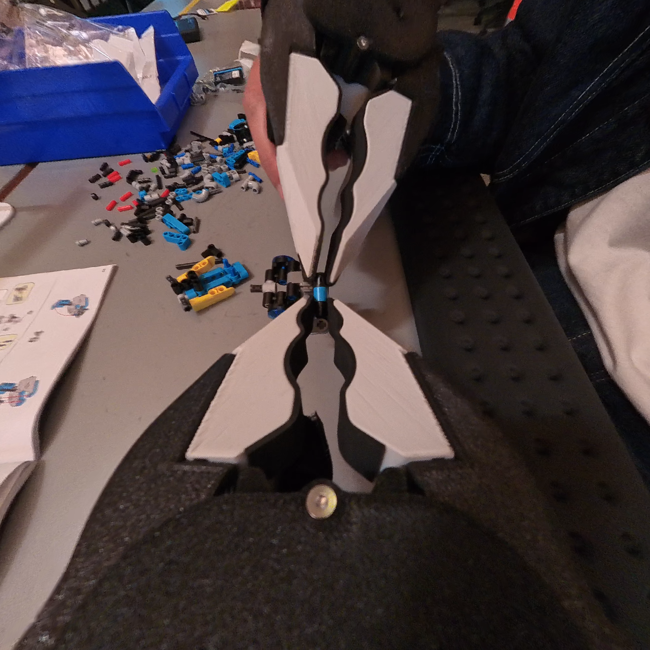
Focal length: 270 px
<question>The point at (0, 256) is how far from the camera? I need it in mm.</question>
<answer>~302 mm.</answer>
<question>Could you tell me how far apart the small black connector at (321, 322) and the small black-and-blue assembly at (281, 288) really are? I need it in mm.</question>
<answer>~39 mm.</answer>
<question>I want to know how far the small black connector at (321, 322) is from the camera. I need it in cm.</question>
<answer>~15.0 cm.</answer>
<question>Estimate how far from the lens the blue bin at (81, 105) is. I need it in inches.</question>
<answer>~13.5 in.</answer>
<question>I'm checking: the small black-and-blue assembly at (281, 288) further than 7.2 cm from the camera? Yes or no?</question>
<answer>Yes.</answer>
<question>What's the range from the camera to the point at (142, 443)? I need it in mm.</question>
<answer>~66 mm.</answer>
